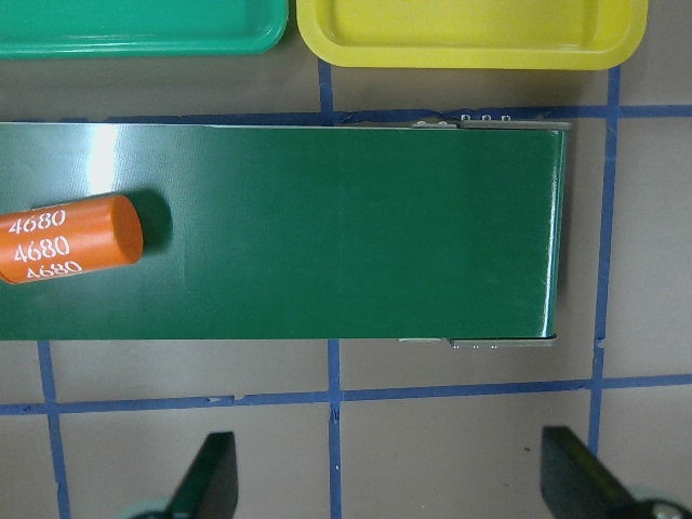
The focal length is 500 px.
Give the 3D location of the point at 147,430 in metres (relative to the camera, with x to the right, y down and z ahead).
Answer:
(-0.178, 0.152, 0.446)

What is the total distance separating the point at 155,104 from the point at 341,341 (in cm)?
24.7

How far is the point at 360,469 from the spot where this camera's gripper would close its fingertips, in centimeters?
33.0

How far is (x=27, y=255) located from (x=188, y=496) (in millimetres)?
282

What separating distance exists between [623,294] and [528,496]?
0.209 meters

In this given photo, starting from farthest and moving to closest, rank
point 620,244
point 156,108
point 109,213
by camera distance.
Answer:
1. point 620,244
2. point 156,108
3. point 109,213

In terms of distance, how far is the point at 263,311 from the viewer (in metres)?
0.359

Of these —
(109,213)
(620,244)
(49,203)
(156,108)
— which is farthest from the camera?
(620,244)

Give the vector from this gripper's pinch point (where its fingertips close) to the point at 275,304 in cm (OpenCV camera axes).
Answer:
(-6.4, -2.6, 19.8)

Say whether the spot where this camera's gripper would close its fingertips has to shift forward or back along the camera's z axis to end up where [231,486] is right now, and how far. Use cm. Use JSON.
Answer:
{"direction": "back", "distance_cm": 2.0}

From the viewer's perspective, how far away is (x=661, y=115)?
1.370 ft

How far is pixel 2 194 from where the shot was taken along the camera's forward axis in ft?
1.125

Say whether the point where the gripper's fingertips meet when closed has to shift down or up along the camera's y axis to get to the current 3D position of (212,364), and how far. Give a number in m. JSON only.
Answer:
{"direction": "down", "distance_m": 0.034}

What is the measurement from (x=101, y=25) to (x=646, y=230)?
1.561 feet

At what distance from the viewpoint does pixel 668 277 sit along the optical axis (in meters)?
0.443

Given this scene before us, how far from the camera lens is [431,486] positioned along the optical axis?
0.467m

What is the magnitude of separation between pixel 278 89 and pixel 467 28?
15.7 centimetres

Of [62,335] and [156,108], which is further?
[156,108]

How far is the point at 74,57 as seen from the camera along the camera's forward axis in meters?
0.368

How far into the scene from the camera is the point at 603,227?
1.417 ft

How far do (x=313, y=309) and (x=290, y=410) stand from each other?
5.31 inches

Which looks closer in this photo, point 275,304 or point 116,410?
point 275,304

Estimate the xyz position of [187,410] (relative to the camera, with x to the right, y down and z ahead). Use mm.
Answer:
(-142, 133, 444)

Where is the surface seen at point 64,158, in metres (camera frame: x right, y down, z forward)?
(-0.192, -0.069, 0.340)

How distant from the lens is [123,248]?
0.328 meters

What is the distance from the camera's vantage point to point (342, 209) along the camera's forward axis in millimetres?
350

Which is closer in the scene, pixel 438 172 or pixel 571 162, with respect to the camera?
pixel 438 172
